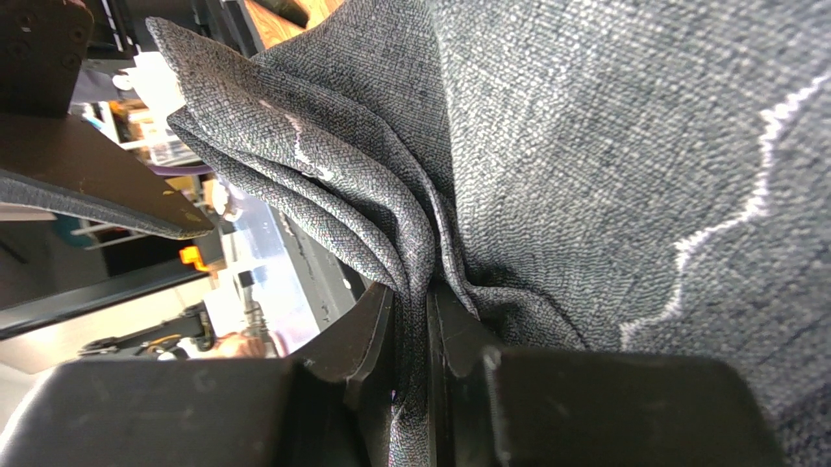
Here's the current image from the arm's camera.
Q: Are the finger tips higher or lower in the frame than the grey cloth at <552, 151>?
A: The finger tips are lower in the frame.
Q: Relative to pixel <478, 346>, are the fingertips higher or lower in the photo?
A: In the photo, the fingertips appear higher than pixel <478, 346>.
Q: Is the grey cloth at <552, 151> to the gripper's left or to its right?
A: With respect to the fingers, the grey cloth at <552, 151> is located on the right.
